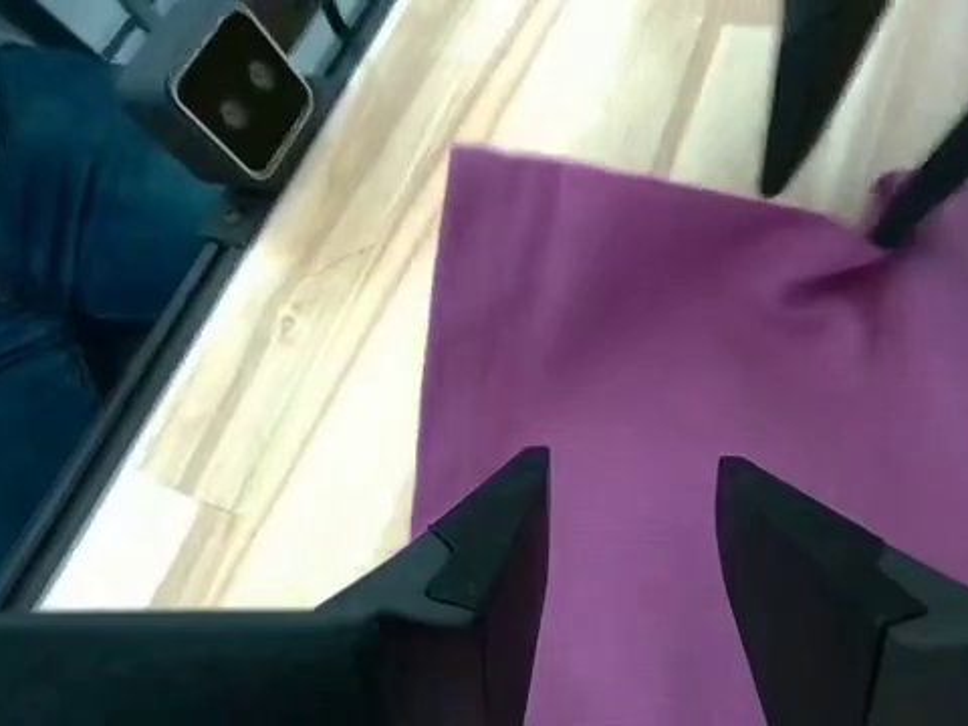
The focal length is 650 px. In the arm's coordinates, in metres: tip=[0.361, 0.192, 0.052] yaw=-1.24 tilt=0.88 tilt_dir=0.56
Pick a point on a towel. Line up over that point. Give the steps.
Towel: pixel (632, 503)
Where the gripper would land: (677, 544)
Error right in the image ≈ -0.010 m
Error up in the image ≈ 0.011 m
Image right, in the arm's axes = (cos(yaw), sin(yaw)) = (cos(-1.24), sin(-1.24)) = (0.325, -0.946)
Image up, in the arm's axes = (-sin(yaw), cos(yaw)) = (0.946, 0.325)
Move = error right × image right + error up × image up = -0.010 × (0.325, -0.946) + 0.011 × (0.946, 0.325) = (0.007, 0.013) m
New position = tip + move = (0.361, 0.192) + (0.007, 0.013) = (0.368, 0.205) m
Distance to move = √(0.007² + 0.013²) = 0.015 m
Lined up already (within 0.02 m)? 0.015 < 0.02, so yes
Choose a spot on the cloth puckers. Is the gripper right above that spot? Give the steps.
Cloth puckers: pixel (852, 289)
Where the gripper would land: (677, 544)
Error right in the image ≈ 0.050 m
Error up in the image ≈ 0.061 m
Image right, in the arm's axes = (cos(yaw), sin(yaw)) = (cos(-1.24), sin(-1.24)) = (0.325, -0.946)
Image up, in the arm's axes = (-sin(yaw), cos(yaw)) = (0.946, 0.325)
Move = error right × image right + error up × image up = 0.050 × (0.325, -0.946) + 0.061 × (0.946, 0.325) = (0.074, -0.027) m
New position = tip + move = (0.361, 0.192) + (0.074, -0.027) = (0.435, 0.165) m
Distance to move = √(0.074² + (-0.027)²) = 0.079 m
Lined up (within 0.02 m)? 0.079 ≥ 0.02, so no
